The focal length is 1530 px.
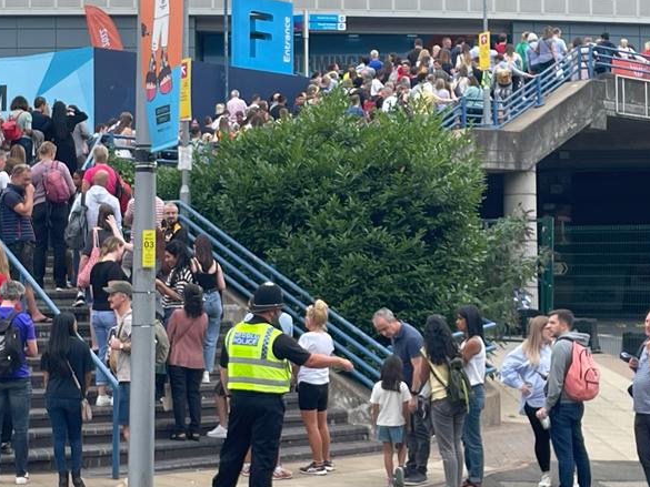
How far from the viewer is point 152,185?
13.7 meters

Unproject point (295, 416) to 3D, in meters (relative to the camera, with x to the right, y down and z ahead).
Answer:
(-0.35, 2.02, 17.87)

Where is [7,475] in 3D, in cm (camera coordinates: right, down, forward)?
(-306, 224, 1478)

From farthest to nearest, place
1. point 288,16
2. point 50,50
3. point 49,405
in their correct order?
point 50,50 > point 288,16 > point 49,405

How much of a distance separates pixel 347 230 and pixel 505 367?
5.25 m

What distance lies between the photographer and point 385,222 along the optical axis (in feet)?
65.7

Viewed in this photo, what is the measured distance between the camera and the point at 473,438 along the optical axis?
14.6 meters

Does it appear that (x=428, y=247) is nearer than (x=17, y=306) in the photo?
No

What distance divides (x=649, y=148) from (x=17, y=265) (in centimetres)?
2487

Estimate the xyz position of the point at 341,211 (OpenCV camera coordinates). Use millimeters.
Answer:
(217, -421, 19887)

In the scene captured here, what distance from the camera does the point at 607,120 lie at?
112 ft

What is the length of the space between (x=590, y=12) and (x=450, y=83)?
62.4ft

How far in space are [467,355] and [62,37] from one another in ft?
112

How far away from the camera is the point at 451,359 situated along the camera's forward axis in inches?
554

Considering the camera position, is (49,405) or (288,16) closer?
(49,405)

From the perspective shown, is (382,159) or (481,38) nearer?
(382,159)

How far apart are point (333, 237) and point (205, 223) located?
2106 mm

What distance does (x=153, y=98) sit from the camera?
43.9 ft

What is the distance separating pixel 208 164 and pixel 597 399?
6.60 meters

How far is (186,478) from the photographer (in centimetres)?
1528

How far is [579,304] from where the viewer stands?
30.2m

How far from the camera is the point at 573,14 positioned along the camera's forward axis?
4831 cm

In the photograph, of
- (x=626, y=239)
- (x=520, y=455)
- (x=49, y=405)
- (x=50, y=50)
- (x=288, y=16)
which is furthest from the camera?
(x=50, y=50)
